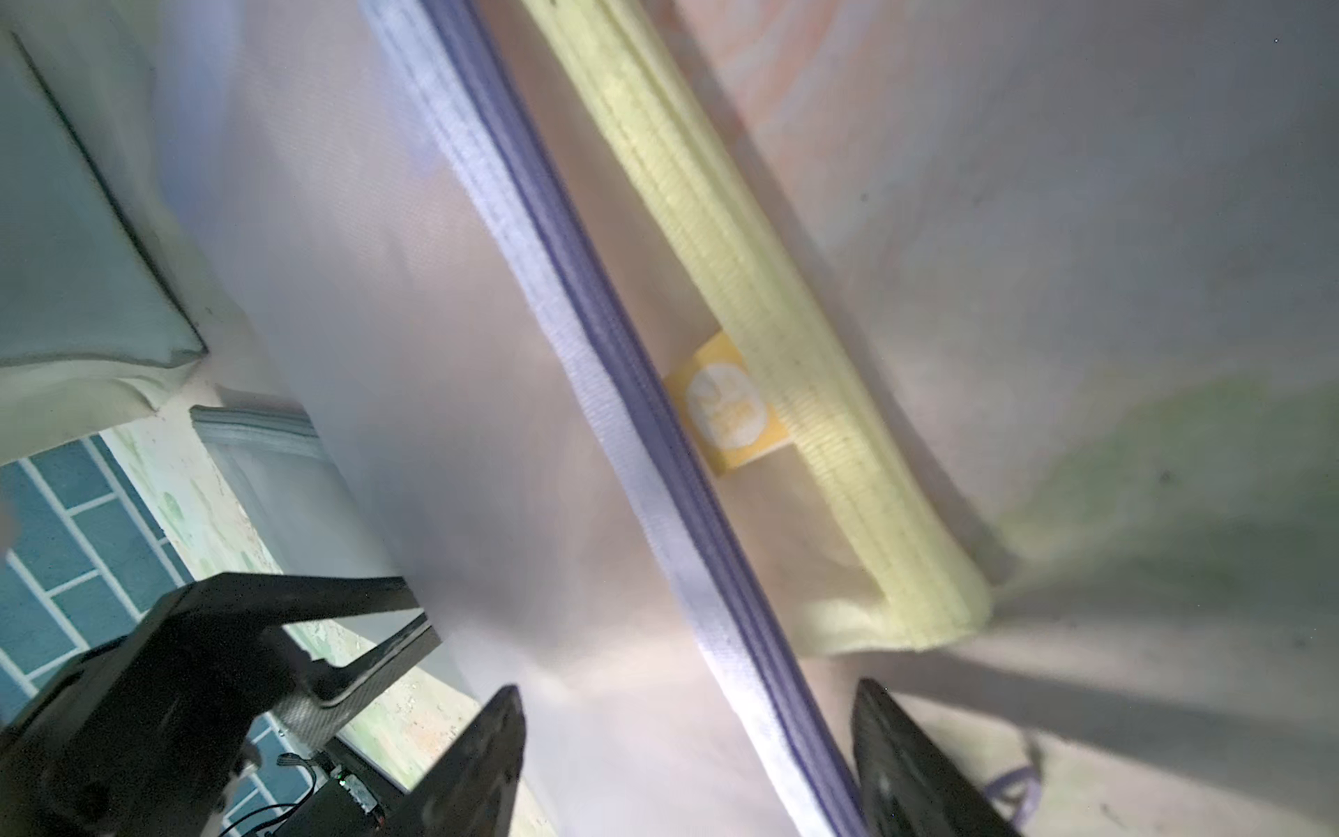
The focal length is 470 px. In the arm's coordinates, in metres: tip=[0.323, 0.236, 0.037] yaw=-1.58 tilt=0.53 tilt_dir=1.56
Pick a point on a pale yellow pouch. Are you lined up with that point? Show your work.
Pale yellow pouch: pixel (761, 290)
Where the gripper would land: (724, 622)
Offset right in the picture: about 0.005 m
Offset up in the picture: about 0.074 m
Picture right, in the arm's axes = (cos(yaw), sin(yaw)) = (cos(-1.58), sin(-1.58)) = (-0.009, -1.000)
Picture up, in the arm's axes = (-sin(yaw), cos(yaw)) = (1.000, -0.009)
Move = offset right * picture right + offset up * picture up = 0.005 * (-0.009, -1.000) + 0.074 * (1.000, -0.009) = (0.074, -0.006) m
New position = tip + move = (0.323, 0.236) + (0.074, -0.006) = (0.397, 0.230) m
Distance to move = sqrt(0.074^2 + (-0.006)^2) = 0.074 m
Lined up (within 0.02 m)? 0.074 >= 0.02, so no
